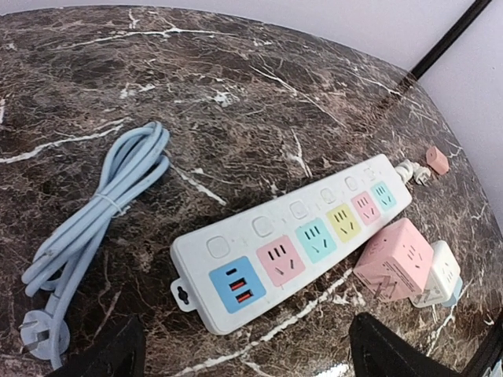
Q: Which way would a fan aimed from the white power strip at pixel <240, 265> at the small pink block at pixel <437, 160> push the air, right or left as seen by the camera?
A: right
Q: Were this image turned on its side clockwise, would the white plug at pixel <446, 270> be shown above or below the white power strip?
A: below
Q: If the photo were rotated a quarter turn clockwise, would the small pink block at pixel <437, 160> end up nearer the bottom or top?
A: bottom
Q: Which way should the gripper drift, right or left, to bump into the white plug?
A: right
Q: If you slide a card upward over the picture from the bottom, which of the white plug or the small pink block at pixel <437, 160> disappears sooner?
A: the white plug
